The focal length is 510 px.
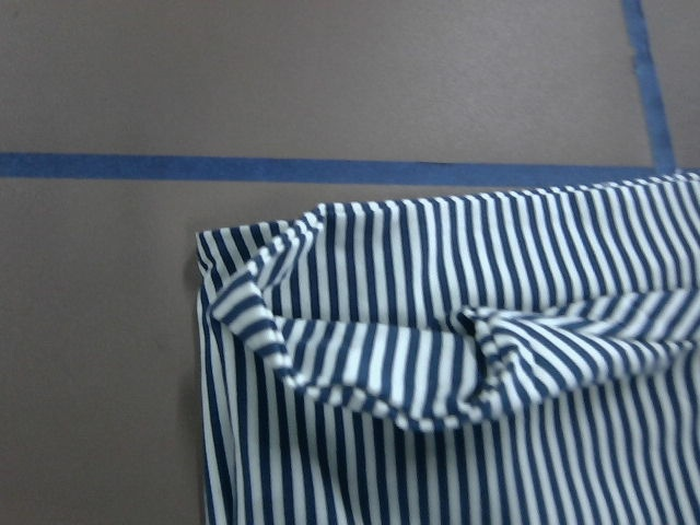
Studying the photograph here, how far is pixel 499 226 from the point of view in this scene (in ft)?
0.626

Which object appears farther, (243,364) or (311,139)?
(311,139)

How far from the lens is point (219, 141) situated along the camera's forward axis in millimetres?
198

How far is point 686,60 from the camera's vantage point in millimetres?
223

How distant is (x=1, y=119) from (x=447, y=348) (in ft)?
0.617

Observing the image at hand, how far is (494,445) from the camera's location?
172mm

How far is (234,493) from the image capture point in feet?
0.541

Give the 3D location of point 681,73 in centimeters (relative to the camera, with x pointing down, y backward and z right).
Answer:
(-8.4, -22.1, 14.5)

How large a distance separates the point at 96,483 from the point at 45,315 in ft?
0.197

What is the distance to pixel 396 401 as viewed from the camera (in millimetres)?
164

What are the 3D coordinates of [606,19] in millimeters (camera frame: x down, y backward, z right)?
(-109, -224, 113)

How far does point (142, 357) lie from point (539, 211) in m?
0.154

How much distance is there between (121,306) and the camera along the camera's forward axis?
18.0 cm

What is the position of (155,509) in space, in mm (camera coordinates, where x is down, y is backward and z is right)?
(79, -165, -63)

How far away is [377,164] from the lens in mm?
199

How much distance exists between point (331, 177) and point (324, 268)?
39 millimetres

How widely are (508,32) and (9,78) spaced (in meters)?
0.204

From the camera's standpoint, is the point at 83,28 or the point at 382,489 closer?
the point at 382,489

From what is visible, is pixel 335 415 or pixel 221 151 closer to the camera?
pixel 335 415

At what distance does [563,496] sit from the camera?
0.171 m

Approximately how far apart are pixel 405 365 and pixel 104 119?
0.147 m
